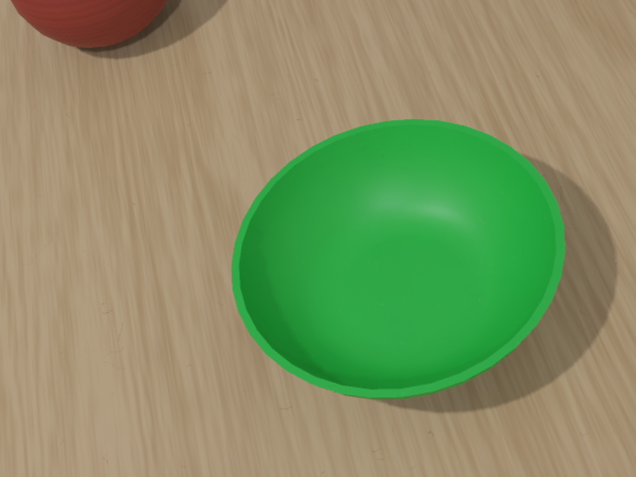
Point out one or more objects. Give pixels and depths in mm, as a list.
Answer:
- bowl [397,258]: 408 mm

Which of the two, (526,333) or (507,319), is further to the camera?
(507,319)

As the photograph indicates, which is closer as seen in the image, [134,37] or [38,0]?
[38,0]

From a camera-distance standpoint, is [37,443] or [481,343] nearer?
[481,343]

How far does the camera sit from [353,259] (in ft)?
1.35

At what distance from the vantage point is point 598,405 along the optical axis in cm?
36.1

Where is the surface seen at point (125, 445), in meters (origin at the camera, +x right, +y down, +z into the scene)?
(-0.071, 0.076, 0.390)

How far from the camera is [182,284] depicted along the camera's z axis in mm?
427

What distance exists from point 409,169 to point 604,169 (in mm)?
77

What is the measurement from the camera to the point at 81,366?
41.4cm

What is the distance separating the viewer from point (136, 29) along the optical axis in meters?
0.50

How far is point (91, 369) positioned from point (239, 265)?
0.253 feet

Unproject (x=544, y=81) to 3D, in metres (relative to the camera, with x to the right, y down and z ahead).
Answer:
(0.096, -0.066, 0.450)

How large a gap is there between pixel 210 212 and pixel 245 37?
103mm

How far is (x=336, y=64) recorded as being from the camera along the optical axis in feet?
1.58

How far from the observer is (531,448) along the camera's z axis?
1.173 ft

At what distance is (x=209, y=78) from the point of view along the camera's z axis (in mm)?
493

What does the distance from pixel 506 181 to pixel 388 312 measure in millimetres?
66
